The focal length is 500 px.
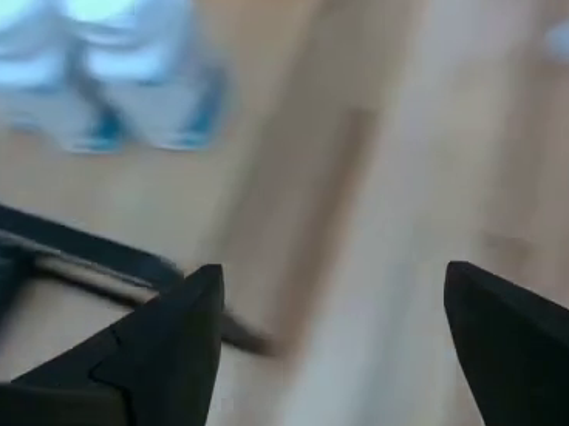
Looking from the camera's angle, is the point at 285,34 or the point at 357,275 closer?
the point at 285,34

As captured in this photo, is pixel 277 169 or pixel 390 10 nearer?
pixel 277 169

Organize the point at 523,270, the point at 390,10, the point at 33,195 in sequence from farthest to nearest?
the point at 390,10
the point at 523,270
the point at 33,195

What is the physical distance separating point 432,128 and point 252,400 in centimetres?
24.4

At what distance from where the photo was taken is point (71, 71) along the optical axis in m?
0.215

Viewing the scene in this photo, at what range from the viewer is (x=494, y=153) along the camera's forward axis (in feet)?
1.240

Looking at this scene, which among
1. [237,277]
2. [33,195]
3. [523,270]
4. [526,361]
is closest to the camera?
[526,361]

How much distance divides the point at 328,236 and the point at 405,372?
4.29 inches

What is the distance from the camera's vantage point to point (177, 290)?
9.2cm

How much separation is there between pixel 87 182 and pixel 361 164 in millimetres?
216

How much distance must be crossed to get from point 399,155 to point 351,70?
0.311 feet

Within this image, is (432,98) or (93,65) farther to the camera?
(432,98)

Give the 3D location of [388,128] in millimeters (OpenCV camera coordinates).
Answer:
(84, -68, 403)

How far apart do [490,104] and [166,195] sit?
0.282 metres

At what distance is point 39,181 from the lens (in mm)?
256

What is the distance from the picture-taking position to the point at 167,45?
197 millimetres

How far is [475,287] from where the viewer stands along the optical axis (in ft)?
0.297

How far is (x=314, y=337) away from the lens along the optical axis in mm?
348

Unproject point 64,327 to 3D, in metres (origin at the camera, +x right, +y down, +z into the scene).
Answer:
(-0.168, 0.088, 0.383)

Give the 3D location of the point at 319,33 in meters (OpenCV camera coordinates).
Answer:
(0.032, -0.166, 0.457)

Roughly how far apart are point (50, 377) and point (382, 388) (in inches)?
11.67

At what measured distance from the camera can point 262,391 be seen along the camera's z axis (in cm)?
34.0

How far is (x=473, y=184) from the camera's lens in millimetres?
371
